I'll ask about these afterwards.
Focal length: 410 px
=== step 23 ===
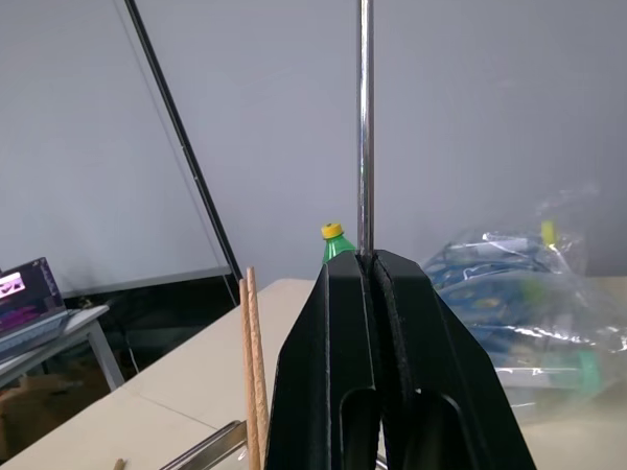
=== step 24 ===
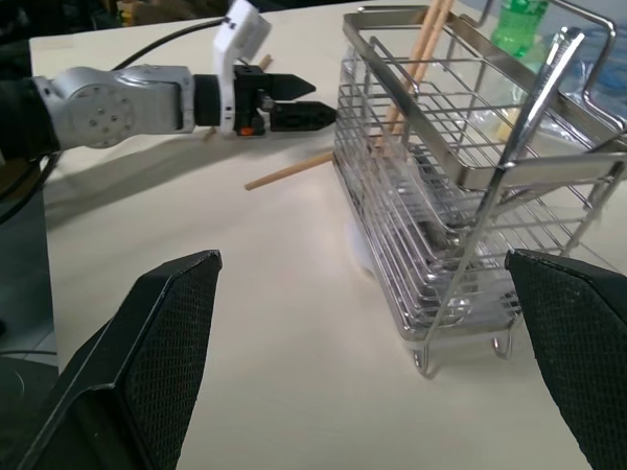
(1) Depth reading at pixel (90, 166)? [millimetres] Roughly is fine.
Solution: 391
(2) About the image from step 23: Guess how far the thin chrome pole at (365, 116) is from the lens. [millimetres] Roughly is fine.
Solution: 95
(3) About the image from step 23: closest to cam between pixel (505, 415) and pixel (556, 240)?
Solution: pixel (505, 415)
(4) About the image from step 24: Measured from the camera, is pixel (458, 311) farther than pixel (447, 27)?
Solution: No.
